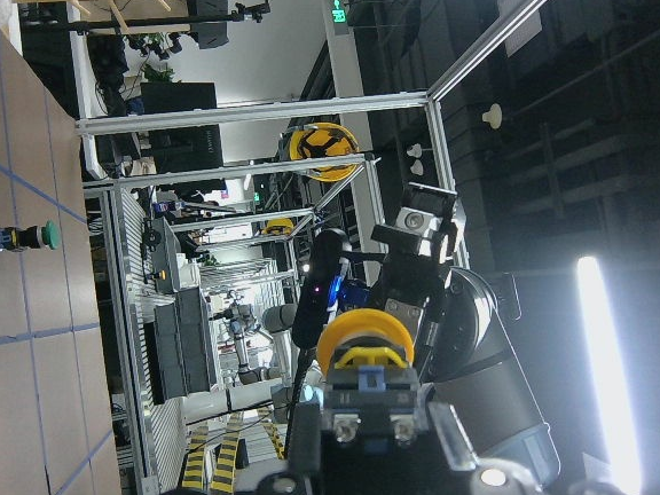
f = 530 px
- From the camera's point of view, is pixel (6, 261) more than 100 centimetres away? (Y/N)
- N
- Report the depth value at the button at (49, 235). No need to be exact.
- 68 centimetres from the camera.
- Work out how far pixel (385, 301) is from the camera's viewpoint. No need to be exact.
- It's 28 centimetres away.
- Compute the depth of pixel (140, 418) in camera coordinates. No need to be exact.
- Maybe 171 centimetres.
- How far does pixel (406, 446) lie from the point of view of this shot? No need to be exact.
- Somewhere near 13 centimetres.
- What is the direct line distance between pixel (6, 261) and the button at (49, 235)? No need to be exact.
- It comes to 10 centimetres.
